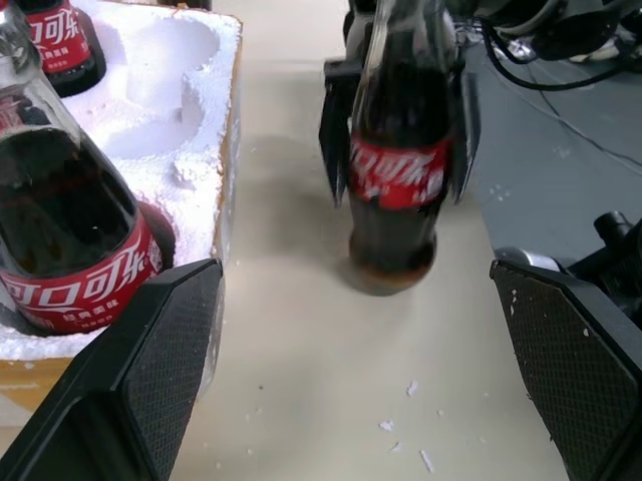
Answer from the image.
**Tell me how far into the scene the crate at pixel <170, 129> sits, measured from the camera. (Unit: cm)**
22.9

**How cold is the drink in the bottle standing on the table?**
I can't tell its temperature from a photo.

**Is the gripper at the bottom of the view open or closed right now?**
It's open.

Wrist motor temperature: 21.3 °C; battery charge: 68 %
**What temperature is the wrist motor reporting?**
21.3 °C

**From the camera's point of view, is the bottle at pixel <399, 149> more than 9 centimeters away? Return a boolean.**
True

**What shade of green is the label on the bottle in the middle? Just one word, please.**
Red

